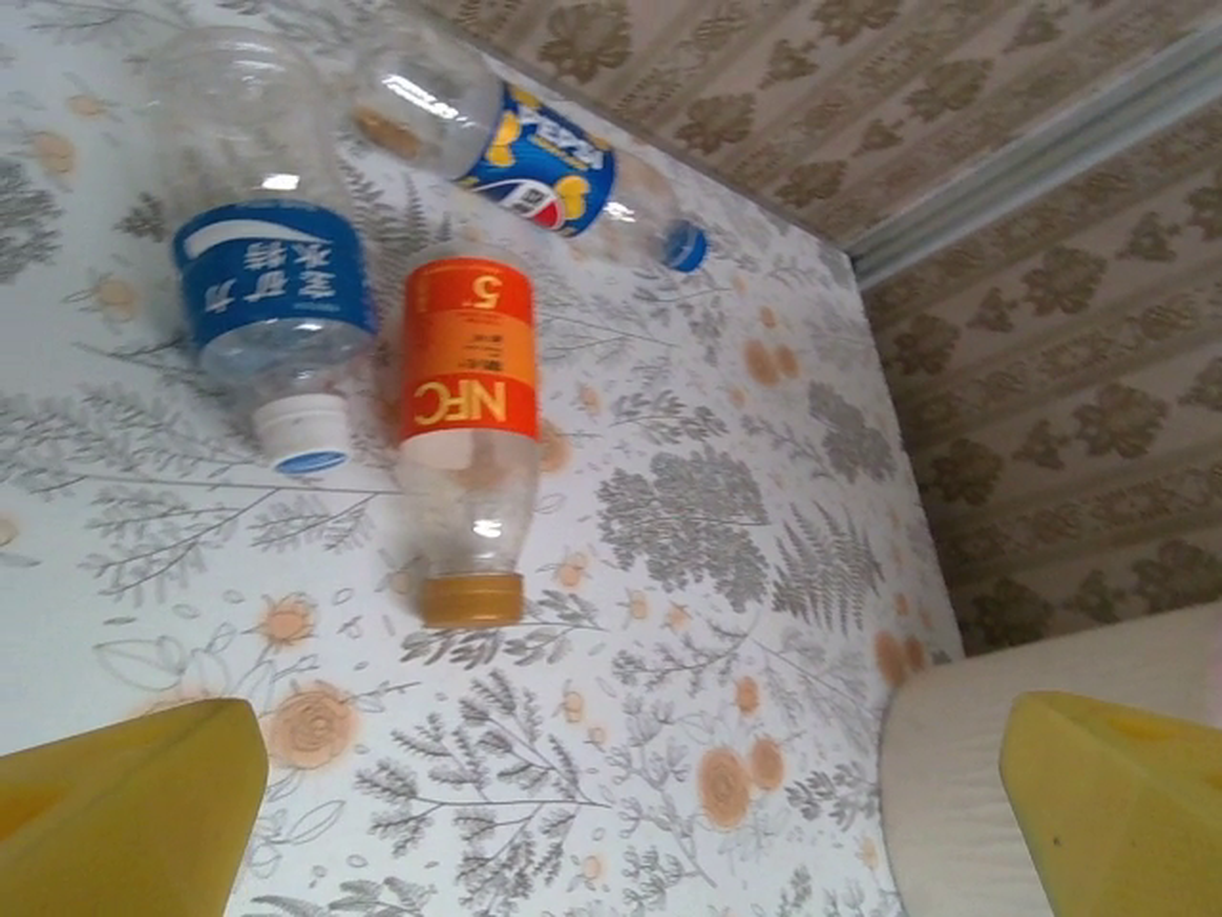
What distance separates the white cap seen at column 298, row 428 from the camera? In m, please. 0.252 meters
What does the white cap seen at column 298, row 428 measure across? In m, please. 0.029 meters
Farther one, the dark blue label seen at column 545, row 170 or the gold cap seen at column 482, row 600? the dark blue label
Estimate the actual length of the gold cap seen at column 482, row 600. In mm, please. 39 millimeters
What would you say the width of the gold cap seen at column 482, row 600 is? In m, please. 0.019 meters
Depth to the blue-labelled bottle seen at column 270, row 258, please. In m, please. 0.247 meters
